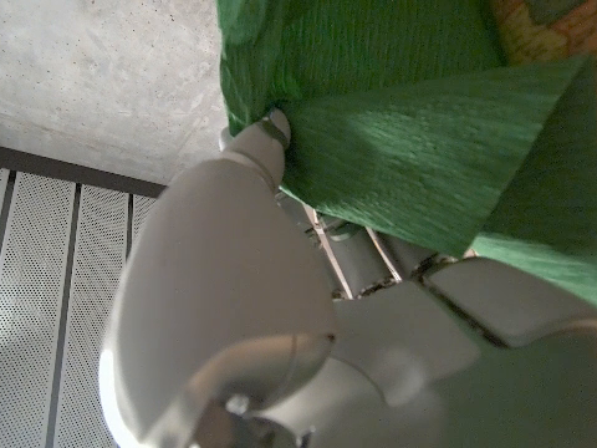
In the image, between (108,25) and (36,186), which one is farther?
(36,186)

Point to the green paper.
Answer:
(414, 137)

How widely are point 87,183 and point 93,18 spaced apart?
0.674 metres

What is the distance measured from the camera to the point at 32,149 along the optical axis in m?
1.007

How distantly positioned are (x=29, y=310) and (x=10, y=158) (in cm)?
52.8

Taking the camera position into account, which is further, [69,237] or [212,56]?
[69,237]

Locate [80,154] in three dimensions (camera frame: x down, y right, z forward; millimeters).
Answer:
(-256, -886, 1079)

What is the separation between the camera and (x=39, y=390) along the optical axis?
85.4cm

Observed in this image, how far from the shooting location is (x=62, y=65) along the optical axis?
30.11 inches

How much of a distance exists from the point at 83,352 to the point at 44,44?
91.0 cm

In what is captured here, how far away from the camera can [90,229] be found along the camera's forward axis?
3.587ft

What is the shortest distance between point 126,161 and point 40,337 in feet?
2.238

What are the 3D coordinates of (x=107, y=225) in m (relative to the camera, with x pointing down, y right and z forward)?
(0.008, -0.821, 1.143)

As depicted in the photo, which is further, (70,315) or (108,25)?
(70,315)

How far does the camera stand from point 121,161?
45.68 inches

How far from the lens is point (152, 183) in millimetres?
1339

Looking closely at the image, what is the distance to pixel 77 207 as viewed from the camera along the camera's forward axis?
109.2 cm

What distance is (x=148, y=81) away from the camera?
0.869 metres
